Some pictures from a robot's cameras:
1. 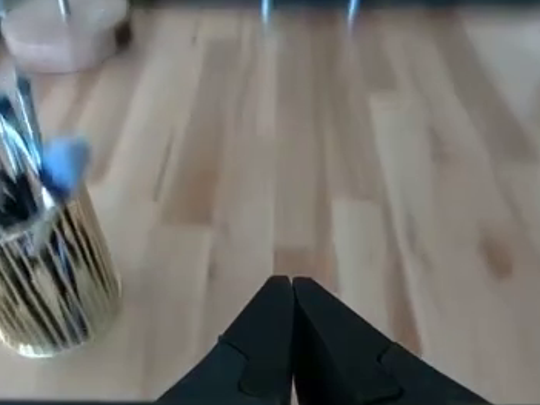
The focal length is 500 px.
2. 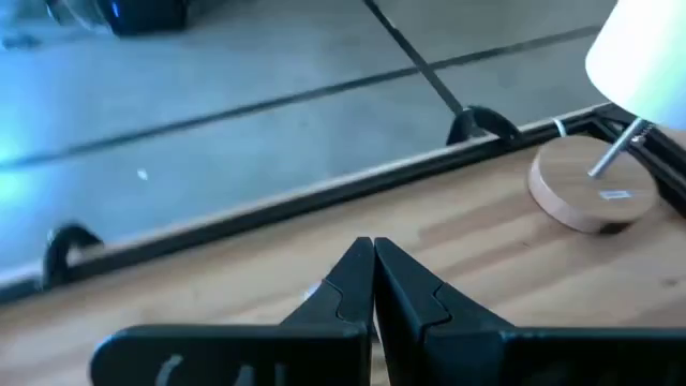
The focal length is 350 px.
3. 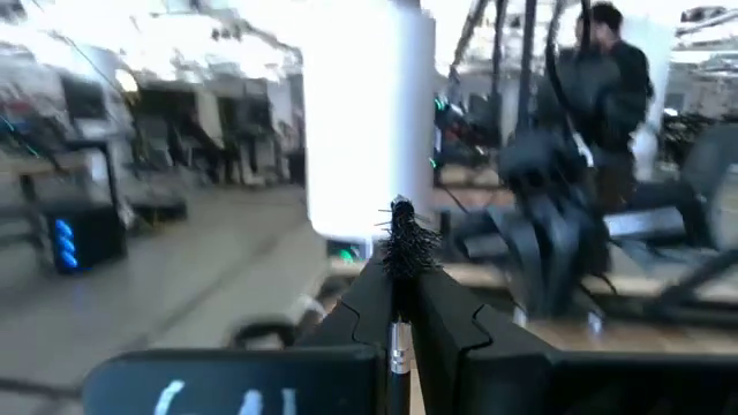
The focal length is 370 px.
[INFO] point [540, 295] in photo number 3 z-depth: 28 centimetres
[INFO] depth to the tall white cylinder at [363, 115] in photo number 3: 40 centimetres
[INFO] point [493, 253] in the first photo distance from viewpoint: 35 centimetres
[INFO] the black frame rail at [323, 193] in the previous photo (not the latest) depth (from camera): 45 centimetres
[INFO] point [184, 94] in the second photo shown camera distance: 185 centimetres
